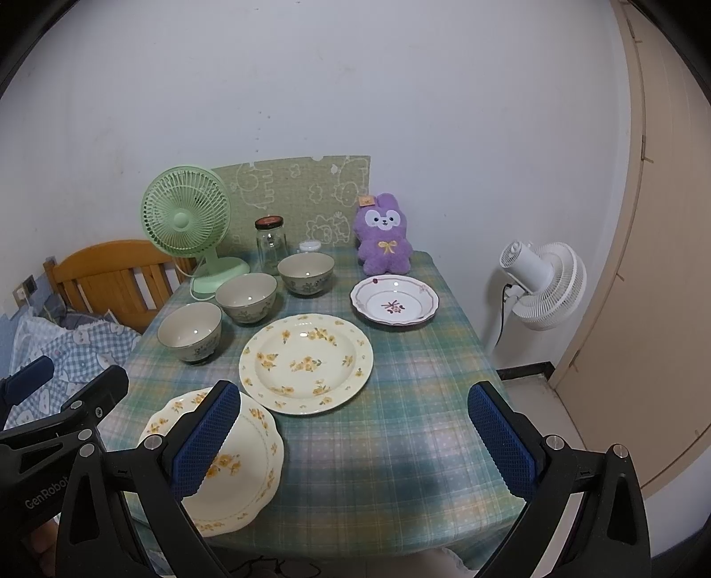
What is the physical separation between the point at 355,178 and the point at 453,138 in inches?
11.82

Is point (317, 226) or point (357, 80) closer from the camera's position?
point (357, 80)

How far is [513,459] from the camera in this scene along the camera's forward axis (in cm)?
6.6

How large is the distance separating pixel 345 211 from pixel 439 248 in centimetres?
31.2

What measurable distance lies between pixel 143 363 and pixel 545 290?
100.7 cm

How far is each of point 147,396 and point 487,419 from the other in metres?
0.498

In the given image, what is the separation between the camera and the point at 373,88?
53.6cm

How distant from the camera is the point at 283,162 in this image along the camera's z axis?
0.645 metres

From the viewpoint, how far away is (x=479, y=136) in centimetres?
60.6

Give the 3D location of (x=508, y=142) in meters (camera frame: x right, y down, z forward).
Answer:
(0.456, -0.477, 0.608)

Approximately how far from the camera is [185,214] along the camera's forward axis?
0.463 m

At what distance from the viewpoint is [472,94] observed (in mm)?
532

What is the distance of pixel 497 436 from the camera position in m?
0.079

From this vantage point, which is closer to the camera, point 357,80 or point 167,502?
point 167,502

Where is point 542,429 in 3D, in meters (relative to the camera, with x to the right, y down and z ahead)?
(0.900, 0.598, 0.978)

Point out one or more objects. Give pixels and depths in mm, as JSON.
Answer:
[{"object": "scalloped yellow-flower plate", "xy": [248, 463], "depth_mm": 281}, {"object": "round yellow-flower plate", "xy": [306, 363], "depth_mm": 432}, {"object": "red flower", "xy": [395, 305], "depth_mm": 565}, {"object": "white floor fan", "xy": [545, 285], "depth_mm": 650}, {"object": "checked tablecloth", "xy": [413, 427], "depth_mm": 339}]

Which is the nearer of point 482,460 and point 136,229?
point 482,460

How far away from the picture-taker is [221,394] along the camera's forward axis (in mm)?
93
